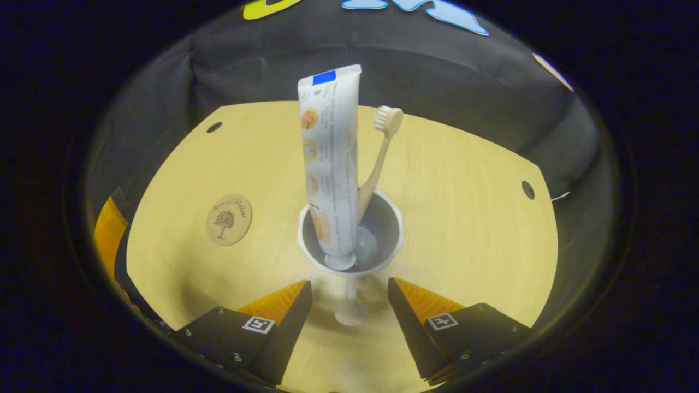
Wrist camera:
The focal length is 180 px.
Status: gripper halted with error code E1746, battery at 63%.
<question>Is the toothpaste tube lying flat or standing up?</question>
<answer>Standing up in a cup</answer>
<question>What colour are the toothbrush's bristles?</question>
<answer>The toothbrush's bristles are white.</answer>
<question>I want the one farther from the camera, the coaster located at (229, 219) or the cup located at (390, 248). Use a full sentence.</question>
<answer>Seen from the camera, of the coaster located at (229, 219) and the cup located at (390, 248) the further one is the coaster.</answer>
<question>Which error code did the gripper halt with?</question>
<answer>The gripper halted with error code E1746.</answer>
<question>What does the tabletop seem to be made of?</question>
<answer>The tabletop seems to be made of wood or a wood-look laminate.</answer>
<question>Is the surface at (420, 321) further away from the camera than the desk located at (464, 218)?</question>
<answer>No</answer>
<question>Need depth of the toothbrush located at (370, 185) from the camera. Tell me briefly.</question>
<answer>The depth of the toothbrush located at (370, 185) is 133 mm.</answer>
